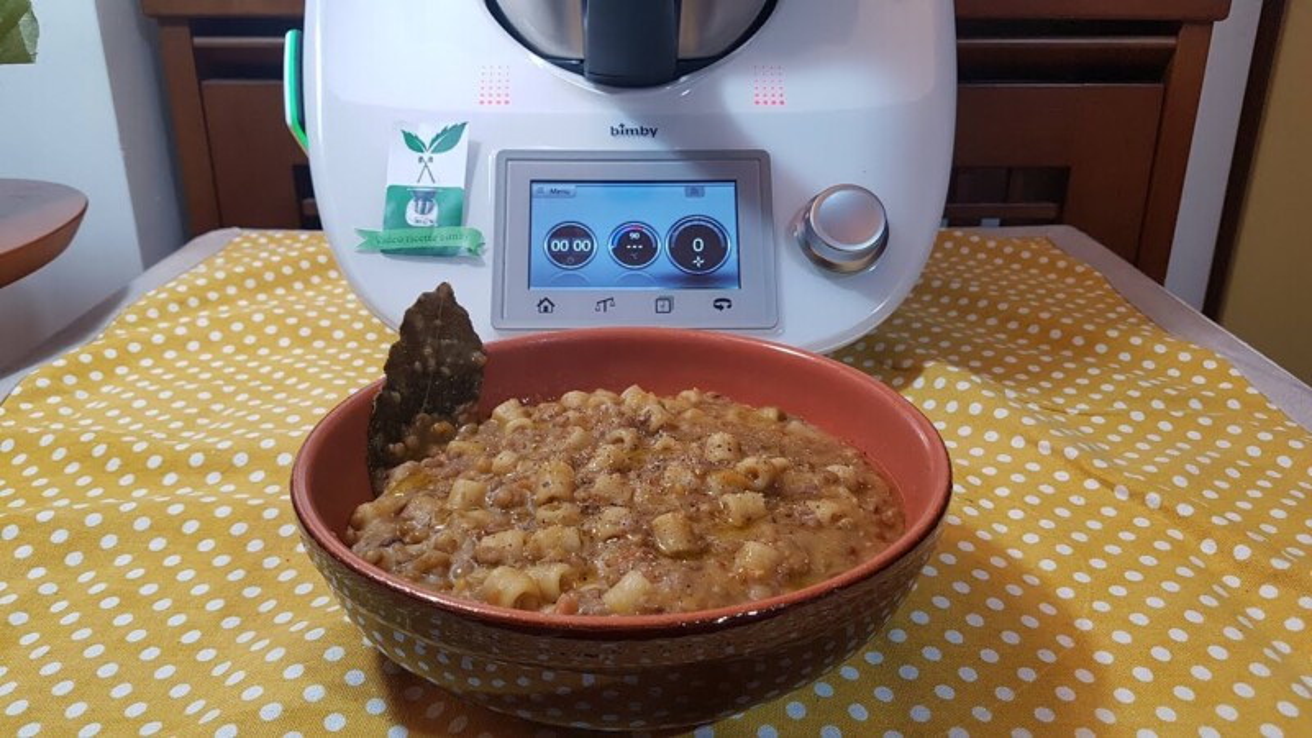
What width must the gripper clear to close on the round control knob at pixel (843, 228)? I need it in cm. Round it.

4 centimetres

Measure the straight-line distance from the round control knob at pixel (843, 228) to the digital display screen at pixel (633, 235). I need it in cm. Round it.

Approximately 10 centimetres.

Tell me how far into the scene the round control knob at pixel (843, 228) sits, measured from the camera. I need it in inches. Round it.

About 29 inches.

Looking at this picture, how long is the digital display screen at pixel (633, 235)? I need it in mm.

96 millimetres.

